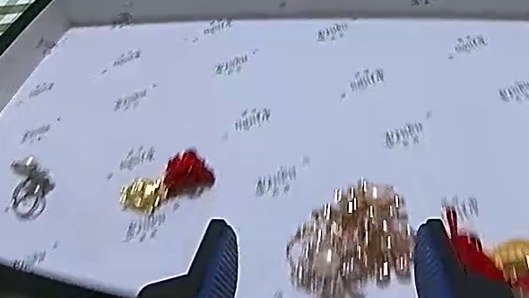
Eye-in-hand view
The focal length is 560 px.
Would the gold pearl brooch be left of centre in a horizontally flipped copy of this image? yes
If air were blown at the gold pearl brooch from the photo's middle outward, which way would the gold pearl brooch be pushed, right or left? right
